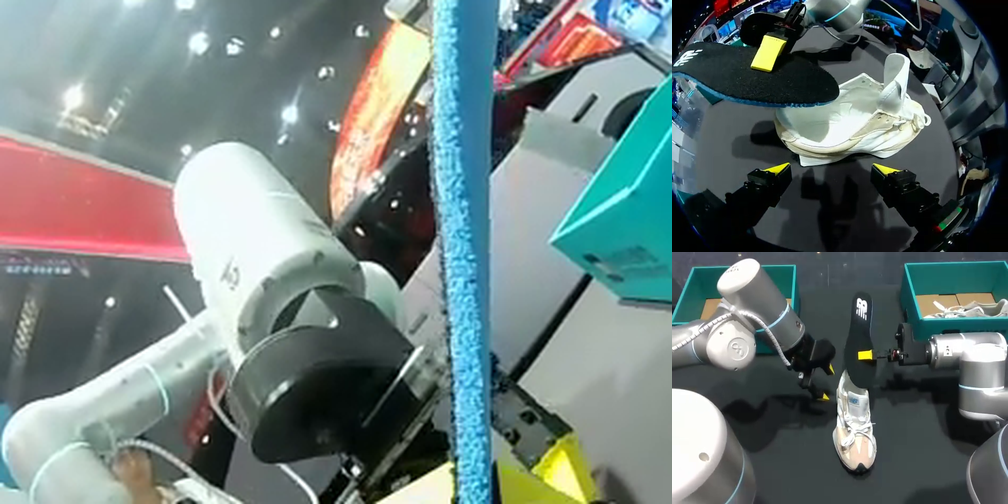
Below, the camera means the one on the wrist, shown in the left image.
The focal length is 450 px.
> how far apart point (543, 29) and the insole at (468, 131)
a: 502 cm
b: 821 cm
b
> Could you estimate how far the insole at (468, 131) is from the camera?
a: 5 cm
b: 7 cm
b
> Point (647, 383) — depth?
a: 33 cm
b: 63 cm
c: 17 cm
a
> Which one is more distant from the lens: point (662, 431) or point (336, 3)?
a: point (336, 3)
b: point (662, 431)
a
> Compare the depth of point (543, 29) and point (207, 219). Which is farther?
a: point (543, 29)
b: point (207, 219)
a
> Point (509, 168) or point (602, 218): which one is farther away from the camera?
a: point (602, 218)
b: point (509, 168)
b
